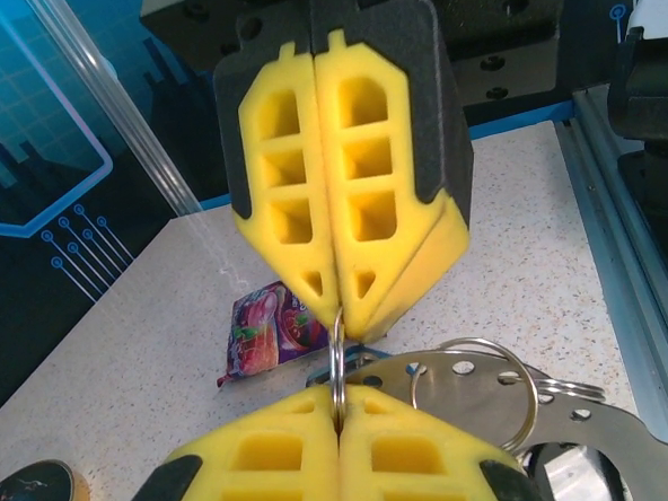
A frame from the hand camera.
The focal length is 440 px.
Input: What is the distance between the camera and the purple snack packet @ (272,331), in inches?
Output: roughly 16.3 in
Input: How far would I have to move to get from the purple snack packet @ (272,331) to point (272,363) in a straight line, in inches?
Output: roughly 1.2 in
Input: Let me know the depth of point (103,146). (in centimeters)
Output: roughly 78.5 cm
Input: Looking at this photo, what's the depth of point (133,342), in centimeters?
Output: roughly 56.3 cm
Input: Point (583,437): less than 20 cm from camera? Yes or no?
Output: yes
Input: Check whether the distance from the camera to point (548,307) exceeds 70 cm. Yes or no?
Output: no
